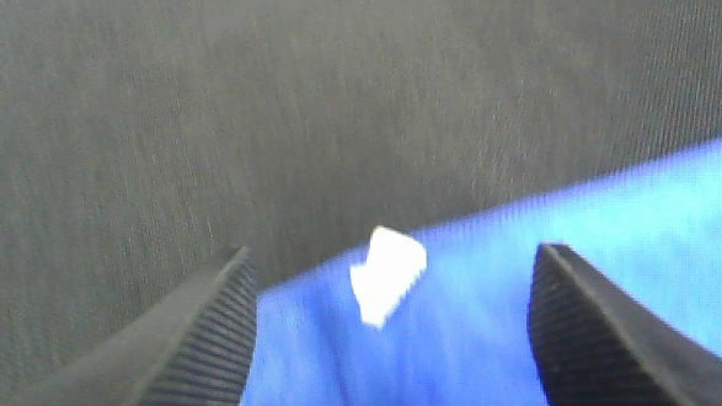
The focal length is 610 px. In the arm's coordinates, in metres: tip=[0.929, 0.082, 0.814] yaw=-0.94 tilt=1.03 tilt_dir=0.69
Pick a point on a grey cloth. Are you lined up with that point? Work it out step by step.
Grey cloth: pixel (279, 58)
Spot straight below the gripper: (409, 395)
Gap right in the picture ≈ -0.057 m
Gap up in the picture ≈ 0.148 m
Picture right, in the arm's axes = (cos(yaw), sin(yaw)) = (cos(-0.94), sin(-0.94)) = (0.590, -0.808)
Picture up, in the arm's axes = (-sin(yaw), cos(yaw)) = (0.808, 0.590)
Move = gap right · picture right + gap up · picture up = -0.057 · (0.590, -0.808) + 0.148 · (0.808, 0.590) = (0.086, 0.133) m
Goal = tip + move = (0.929, 0.082) + (0.086, 0.133) = (1.015, 0.215) m
Length of the move = √(0.086² + 0.133²) = 0.158 m
Lined up (within 0.02 m)? 0.158 ≥ 0.02, so no
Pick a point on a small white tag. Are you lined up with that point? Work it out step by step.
Small white tag: pixel (381, 279)
Spot straight below the gripper: (409, 395)
Gap right in the picture ≈ -0.008 m
Gap up in the picture ≈ 0.036 m
Picture right, in the arm's axes = (cos(yaw), sin(yaw)) = (cos(-0.94), sin(-0.94)) = (0.590, -0.808)
Picture up, in the arm's axes = (-sin(yaw), cos(yaw)) = (0.808, 0.590)
Move = gap right · picture right + gap up · picture up = -0.008 · (0.590, -0.808) + 0.036 · (0.808, 0.590) = (0.024, 0.028) m
Goal = tip + move = (0.929, 0.082) + (0.024, 0.028) = (0.953, 0.110) m
Length of the move = √(0.024² + 0.028²) = 0.037 m
Lined up (within 0.02 m)? 0.037 ≥ 0.02, so no
